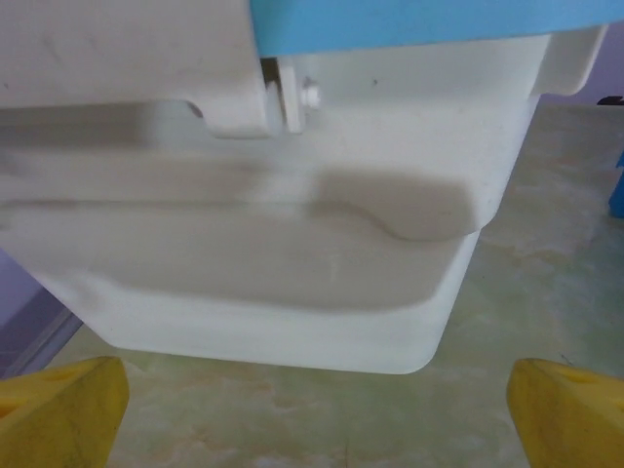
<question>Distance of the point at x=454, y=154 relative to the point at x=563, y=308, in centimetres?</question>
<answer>16.8 cm</answer>
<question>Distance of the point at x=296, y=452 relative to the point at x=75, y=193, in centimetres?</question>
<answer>13.9 cm</answer>
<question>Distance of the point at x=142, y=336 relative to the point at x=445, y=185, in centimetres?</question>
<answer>16.9 cm</answer>
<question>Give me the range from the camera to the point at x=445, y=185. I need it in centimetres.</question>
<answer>9.7 cm</answer>
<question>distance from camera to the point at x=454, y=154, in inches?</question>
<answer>3.5 in</answer>
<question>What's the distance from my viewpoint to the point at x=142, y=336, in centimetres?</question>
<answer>19.6 cm</answer>
